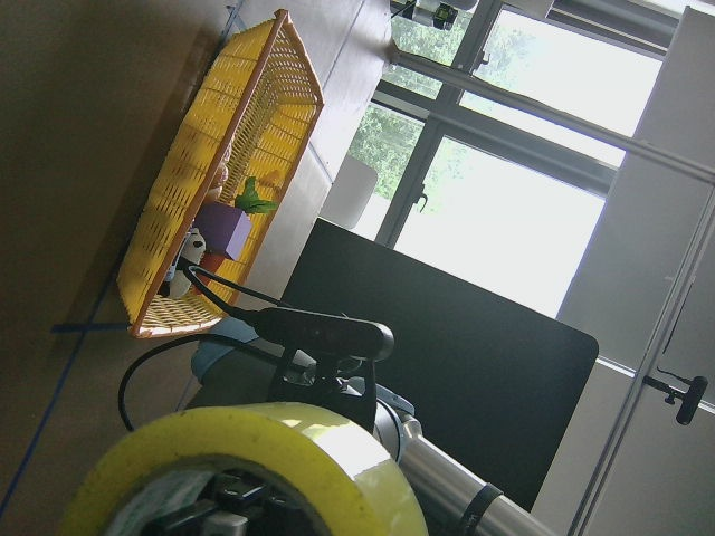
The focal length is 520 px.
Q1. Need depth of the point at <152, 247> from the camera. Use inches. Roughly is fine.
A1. 23 in.

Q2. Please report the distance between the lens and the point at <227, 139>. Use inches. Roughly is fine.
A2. 22 in.

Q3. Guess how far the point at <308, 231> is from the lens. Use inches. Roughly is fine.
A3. 55 in.

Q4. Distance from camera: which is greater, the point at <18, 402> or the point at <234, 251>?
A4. The point at <234, 251>.

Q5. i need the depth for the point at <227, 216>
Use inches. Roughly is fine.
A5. 28 in.

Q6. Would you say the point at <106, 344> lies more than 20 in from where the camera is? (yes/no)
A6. Yes.

